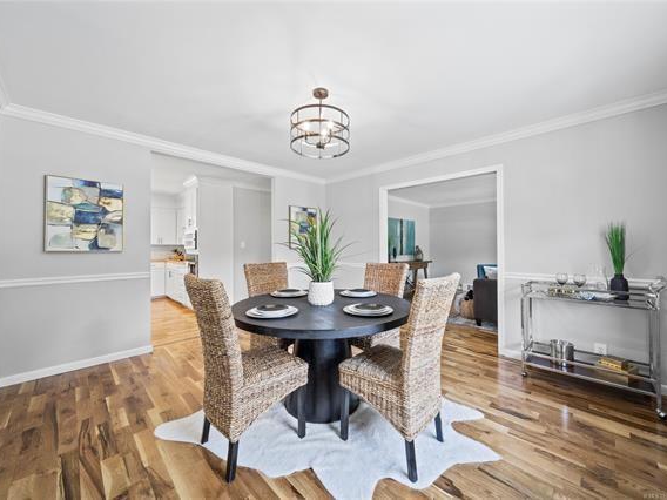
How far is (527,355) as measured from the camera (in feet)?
8.85

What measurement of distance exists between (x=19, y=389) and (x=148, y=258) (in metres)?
1.45

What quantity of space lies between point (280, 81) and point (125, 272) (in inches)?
101

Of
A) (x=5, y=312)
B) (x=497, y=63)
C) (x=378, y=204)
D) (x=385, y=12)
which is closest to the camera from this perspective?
(x=385, y=12)

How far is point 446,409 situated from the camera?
82.8 inches

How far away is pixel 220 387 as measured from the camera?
5.14ft

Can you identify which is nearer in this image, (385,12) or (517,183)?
(385,12)

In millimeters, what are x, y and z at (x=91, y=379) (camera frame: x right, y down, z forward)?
(-2139, 1149, 2718)

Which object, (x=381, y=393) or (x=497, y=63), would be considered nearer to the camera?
(x=381, y=393)

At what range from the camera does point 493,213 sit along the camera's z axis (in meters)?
7.55

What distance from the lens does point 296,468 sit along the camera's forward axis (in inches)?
61.8

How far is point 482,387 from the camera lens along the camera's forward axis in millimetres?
2433

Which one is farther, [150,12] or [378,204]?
[378,204]

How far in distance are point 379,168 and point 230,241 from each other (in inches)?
124

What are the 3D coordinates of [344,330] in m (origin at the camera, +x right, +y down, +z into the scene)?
(0.06, 0.41, 1.51)

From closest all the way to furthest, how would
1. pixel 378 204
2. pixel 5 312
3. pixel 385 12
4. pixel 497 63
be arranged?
pixel 385 12, pixel 497 63, pixel 5 312, pixel 378 204

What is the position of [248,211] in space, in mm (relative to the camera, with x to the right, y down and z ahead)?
(-1663, -750, 5942)

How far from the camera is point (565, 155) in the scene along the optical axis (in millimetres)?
2798

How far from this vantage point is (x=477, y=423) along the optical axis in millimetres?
1938

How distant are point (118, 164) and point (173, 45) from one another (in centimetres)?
188

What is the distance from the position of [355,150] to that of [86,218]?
2.98 m

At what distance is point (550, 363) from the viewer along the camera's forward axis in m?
2.58

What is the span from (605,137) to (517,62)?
4.47 feet
